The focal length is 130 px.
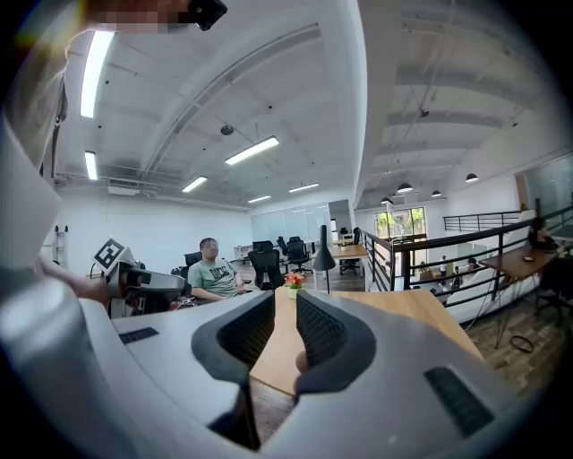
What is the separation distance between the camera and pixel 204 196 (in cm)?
498.4

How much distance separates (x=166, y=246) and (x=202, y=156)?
10.321 feet

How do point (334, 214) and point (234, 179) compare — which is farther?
point (334, 214)

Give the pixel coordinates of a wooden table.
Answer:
(407, 309)

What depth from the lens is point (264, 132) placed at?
279.1cm

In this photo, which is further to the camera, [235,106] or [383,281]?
[235,106]

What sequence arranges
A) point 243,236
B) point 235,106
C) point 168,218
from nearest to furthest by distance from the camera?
point 235,106 < point 168,218 < point 243,236

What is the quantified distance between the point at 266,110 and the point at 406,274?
337.0cm

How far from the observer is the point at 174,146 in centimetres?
244.3

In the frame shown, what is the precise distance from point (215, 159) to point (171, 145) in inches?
55.01

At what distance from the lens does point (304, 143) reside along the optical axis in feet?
11.19

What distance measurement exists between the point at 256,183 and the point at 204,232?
3.10m

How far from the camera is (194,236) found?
4636mm

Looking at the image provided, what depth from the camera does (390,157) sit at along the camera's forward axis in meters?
3.59

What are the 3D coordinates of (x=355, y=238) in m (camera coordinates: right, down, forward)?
(1.688, 0.301, 3.102)

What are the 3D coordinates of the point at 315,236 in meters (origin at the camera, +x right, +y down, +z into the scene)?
(1.221, 0.411, 5.725)

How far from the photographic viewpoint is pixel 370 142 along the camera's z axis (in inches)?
48.56

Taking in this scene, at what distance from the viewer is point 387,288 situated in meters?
1.35
